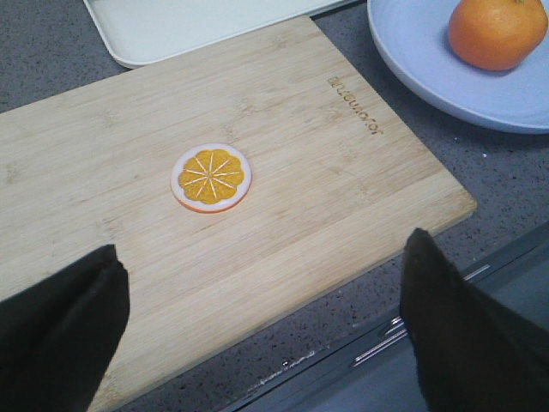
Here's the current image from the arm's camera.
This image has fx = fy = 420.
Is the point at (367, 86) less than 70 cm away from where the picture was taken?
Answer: yes
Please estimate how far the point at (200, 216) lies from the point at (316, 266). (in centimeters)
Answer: My estimate is 9 cm.
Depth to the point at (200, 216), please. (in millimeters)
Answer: It's roughly 291 mm from the lens.
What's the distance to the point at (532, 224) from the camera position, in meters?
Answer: Roughly 0.30 m from the viewpoint.
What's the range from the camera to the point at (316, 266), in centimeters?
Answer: Roughly 28 cm.
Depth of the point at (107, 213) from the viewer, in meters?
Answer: 0.29 m.
